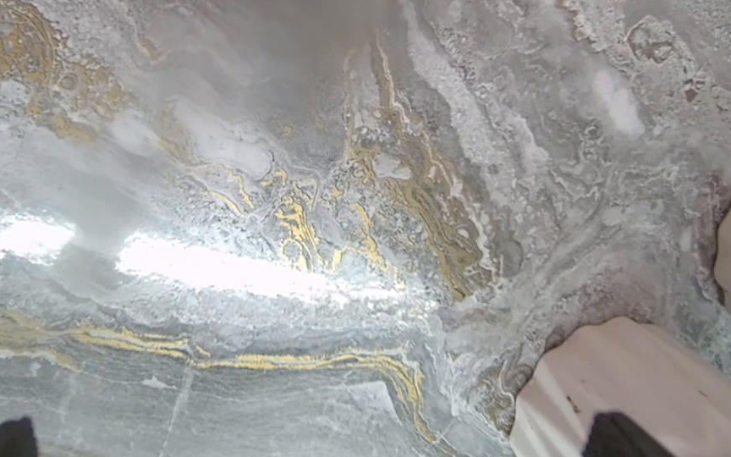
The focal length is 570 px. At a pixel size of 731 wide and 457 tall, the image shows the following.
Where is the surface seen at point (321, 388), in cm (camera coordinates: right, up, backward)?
(-1.9, -5.7, -23.8)

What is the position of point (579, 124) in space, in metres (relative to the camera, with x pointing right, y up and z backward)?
(0.084, 0.040, -0.230)

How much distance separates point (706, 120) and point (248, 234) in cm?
19.3

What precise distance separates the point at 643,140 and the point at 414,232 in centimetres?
10.2

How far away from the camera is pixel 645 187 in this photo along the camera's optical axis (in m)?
0.249

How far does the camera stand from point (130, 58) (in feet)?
0.568

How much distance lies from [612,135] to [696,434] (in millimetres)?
100

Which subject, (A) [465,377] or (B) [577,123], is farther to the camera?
(A) [465,377]

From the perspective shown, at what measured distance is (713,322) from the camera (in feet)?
0.940

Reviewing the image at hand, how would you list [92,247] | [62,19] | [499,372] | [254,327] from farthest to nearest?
[499,372], [254,327], [92,247], [62,19]

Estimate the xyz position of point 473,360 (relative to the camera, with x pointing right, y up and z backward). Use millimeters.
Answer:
(43, -49, -255)

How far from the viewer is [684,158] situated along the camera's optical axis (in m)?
0.250

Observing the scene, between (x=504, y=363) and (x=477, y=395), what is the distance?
1.7 cm

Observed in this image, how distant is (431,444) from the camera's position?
0.263m

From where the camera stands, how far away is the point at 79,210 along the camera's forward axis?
0.609 ft

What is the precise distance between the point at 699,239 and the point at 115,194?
0.798ft

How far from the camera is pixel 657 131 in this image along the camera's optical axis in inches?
9.51

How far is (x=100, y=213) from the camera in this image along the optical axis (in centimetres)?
18.8

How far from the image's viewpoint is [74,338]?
0.201m

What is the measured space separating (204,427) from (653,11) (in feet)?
0.752

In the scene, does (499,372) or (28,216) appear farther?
(499,372)

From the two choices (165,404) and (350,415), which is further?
(350,415)

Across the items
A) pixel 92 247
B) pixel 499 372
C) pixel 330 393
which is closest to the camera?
pixel 92 247
